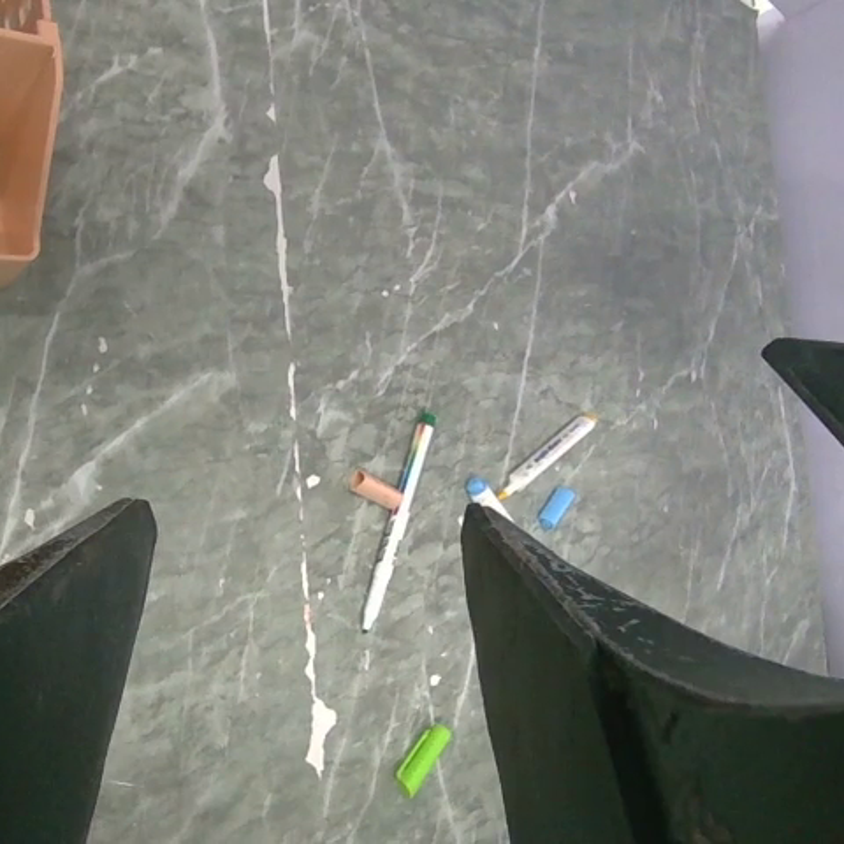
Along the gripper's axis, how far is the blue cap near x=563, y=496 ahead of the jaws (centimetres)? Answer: That'd be 20.8 cm.
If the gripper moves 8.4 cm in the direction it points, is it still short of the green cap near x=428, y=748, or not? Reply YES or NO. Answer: NO.
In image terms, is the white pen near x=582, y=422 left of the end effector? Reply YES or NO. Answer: NO.
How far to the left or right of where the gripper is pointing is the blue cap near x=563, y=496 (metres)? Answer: Something like 0.158 m to the right.
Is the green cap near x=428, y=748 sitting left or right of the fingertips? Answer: Right, judging by the image.
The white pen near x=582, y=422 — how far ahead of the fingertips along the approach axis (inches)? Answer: 10.2 in forward.
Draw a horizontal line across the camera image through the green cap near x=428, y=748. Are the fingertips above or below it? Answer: In the camera image, the fingertips are above the green cap near x=428, y=748.
